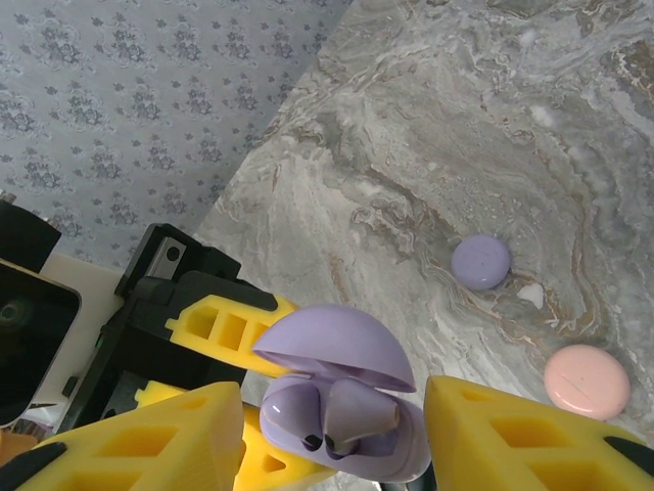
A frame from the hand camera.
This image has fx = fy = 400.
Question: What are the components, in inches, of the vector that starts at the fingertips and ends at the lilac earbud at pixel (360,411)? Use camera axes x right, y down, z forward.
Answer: (0.2, 0.1, -0.1)

